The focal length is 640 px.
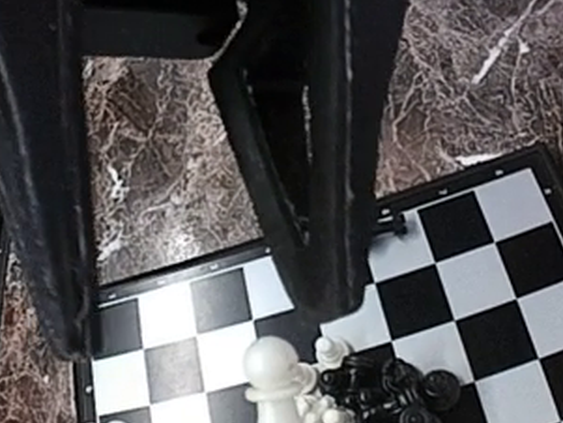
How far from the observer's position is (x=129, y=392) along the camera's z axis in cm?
32.6

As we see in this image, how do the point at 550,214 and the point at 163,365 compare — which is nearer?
the point at 550,214

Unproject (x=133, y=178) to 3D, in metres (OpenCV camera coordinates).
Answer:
(-0.096, -0.021, 0.411)

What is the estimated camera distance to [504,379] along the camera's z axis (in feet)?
0.908

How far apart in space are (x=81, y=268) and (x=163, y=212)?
1.008 feet

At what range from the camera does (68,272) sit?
3.46 inches

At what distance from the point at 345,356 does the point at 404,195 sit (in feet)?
0.310

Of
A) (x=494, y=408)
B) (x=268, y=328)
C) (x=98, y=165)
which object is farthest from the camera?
(x=98, y=165)

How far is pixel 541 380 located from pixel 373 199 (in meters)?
0.210

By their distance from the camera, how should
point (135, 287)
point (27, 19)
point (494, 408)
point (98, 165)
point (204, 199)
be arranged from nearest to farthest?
point (27, 19) < point (494, 408) < point (135, 287) < point (204, 199) < point (98, 165)

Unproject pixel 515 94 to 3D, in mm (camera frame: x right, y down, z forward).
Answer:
(139, -67, 358)

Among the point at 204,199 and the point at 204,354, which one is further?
the point at 204,199

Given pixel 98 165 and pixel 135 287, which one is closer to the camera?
pixel 135 287

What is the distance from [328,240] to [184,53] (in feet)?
0.230

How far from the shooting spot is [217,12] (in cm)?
14.3

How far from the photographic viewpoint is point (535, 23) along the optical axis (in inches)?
14.79

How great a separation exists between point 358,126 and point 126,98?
36.9cm

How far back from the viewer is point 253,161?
0.129 m

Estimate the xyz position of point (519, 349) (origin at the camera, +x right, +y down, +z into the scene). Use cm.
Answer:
(10.9, 6.5, 28.1)

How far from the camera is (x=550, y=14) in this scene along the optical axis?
37.5cm

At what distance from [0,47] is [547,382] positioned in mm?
267

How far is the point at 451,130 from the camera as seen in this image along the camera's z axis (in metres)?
0.361

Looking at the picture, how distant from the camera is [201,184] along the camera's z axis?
39.3cm
